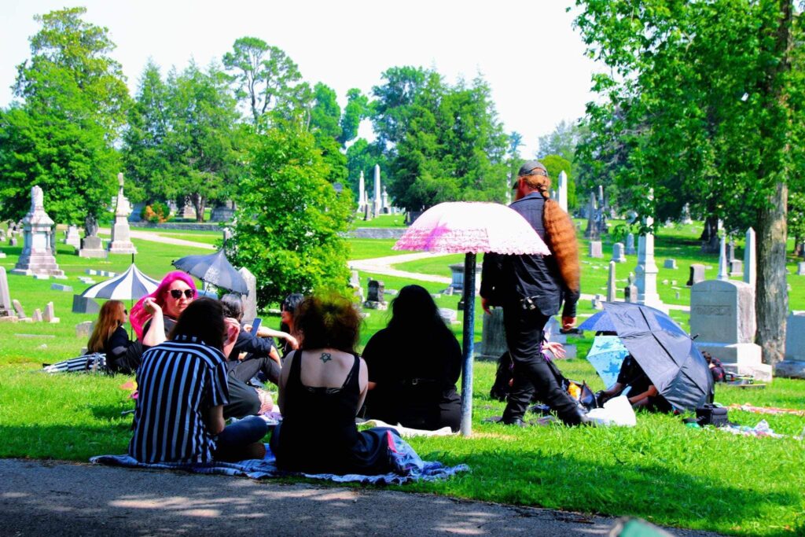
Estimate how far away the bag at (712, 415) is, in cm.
824.2
